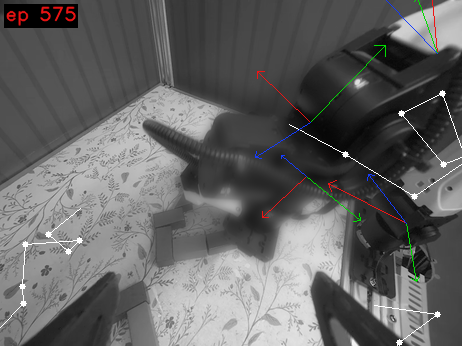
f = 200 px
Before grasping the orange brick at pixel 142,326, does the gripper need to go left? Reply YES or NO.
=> YES
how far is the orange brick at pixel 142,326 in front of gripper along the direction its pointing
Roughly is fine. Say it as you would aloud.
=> ninety-three millimetres
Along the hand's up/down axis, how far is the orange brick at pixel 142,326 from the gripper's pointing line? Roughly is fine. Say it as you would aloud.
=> two hundred twenty-five millimetres down
